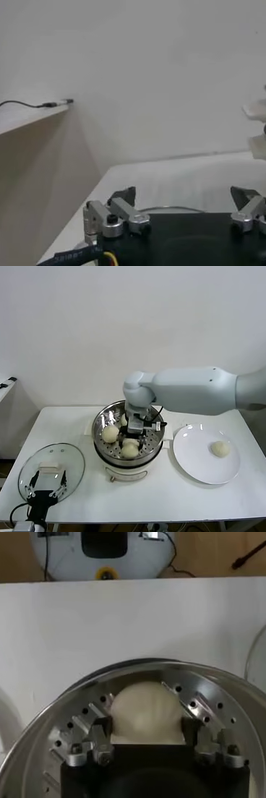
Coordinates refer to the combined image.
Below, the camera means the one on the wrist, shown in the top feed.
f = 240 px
Seen from the camera, the surface at <0, 55> lies at a depth of 76.4 cm.
The segment joining the surface at <204, 162> and the surface at <0, 55> has a length of 66.7 cm.
The camera's distance to the surface at <189, 81> comes out to 64.3 cm.
The depth of the surface at <204, 162> is 64.1 cm.
The surface at <142, 69> has a depth from the camera of 66.7 cm.
Straight-line distance, the surface at <65, 35> to the surface at <142, 69>: 23.4 cm.
The range from the camera to the surface at <11, 24> is 72.9 cm.
The straight-line distance between the surface at <11, 24> and the surface at <189, 81> is 52.7 cm.
